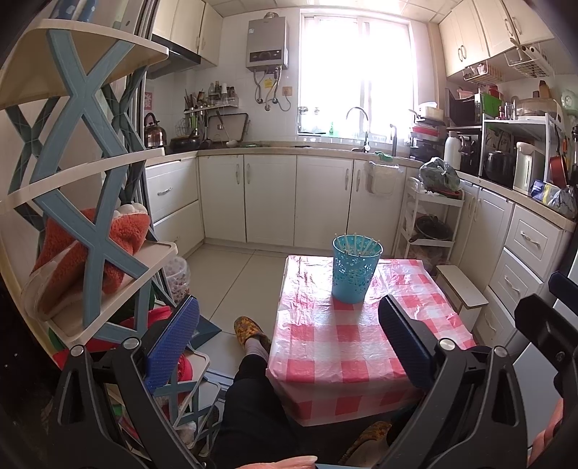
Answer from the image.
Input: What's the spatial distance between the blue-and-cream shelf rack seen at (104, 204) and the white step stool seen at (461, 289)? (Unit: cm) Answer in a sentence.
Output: The direct distance between the blue-and-cream shelf rack seen at (104, 204) and the white step stool seen at (461, 289) works out to 132.3 centimeters.
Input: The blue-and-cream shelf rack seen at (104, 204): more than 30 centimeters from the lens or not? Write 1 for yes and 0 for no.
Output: 0
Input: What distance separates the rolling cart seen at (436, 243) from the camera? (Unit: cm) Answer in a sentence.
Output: Measured from the camera, the rolling cart seen at (436, 243) is 120.3 centimeters away.
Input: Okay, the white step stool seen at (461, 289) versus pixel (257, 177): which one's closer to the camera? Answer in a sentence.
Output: Out of the white step stool seen at (461, 289) and pixel (257, 177), closest to the camera is the white step stool seen at (461, 289).
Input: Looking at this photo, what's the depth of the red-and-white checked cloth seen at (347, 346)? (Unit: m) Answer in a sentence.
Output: The distance between the lens and the red-and-white checked cloth seen at (347, 346) is 0.447 meters.
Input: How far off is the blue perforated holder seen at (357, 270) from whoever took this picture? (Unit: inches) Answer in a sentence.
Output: The camera sees the blue perforated holder seen at (357, 270) at a depth of 21.2 inches.
